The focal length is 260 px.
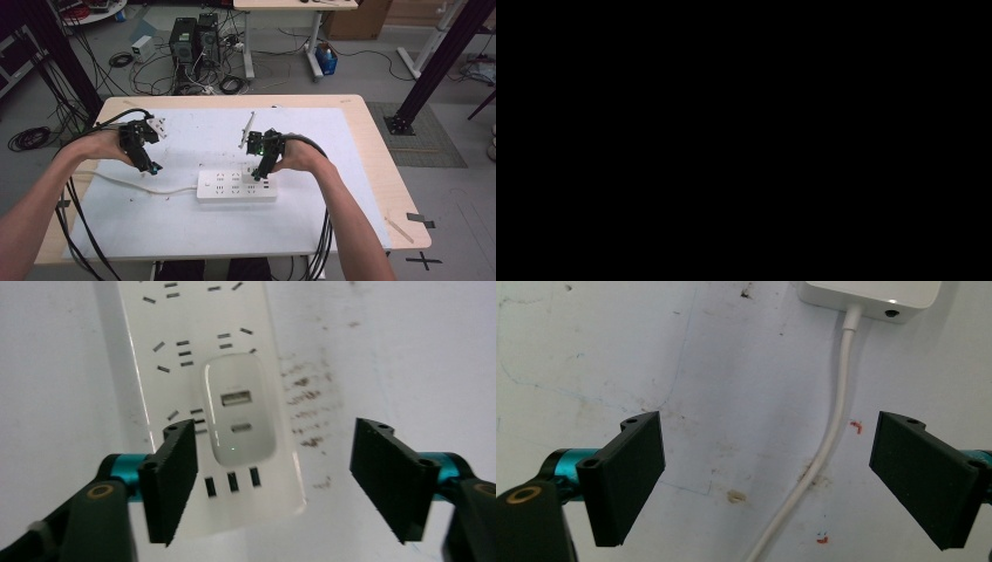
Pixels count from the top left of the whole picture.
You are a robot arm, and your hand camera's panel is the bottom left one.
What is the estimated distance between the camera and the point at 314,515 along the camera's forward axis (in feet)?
0.621

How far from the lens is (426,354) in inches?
7.80

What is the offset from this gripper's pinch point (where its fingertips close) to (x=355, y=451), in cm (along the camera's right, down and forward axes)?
(3.5, 0.6, -1.1)

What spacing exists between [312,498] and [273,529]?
0.123ft

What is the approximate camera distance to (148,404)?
15.1 centimetres

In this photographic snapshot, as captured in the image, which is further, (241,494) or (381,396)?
(381,396)

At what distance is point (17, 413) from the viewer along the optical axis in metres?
0.171

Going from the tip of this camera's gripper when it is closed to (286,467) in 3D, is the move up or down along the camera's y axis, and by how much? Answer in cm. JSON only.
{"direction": "down", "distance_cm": 2.2}

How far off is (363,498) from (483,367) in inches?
5.67

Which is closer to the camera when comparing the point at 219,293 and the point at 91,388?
the point at 219,293

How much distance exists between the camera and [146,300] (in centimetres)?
15.1

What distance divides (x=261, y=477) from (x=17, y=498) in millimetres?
166

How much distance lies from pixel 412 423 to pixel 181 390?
17.5 centimetres

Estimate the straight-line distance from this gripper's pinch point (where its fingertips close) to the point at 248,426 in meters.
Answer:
0.045

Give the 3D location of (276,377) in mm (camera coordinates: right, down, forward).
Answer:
(18, -27, 158)

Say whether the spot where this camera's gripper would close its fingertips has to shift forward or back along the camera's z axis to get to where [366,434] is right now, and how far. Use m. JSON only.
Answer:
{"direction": "back", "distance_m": 0.021}

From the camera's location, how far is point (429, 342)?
198 millimetres

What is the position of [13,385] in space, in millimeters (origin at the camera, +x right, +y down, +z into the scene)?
(-158, -24, 171)

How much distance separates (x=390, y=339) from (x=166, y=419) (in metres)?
0.176

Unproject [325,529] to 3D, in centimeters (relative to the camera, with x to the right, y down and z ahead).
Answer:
(5.9, 8.1, 19.0)

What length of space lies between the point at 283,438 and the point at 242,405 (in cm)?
3.2

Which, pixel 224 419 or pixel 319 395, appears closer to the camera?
pixel 224 419

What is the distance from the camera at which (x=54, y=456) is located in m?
0.173

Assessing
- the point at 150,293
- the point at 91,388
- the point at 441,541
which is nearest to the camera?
the point at 150,293

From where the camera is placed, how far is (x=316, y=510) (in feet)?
0.621

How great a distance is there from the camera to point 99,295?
0.575 ft

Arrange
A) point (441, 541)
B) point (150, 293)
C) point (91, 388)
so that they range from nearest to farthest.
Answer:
1. point (150, 293)
2. point (91, 388)
3. point (441, 541)
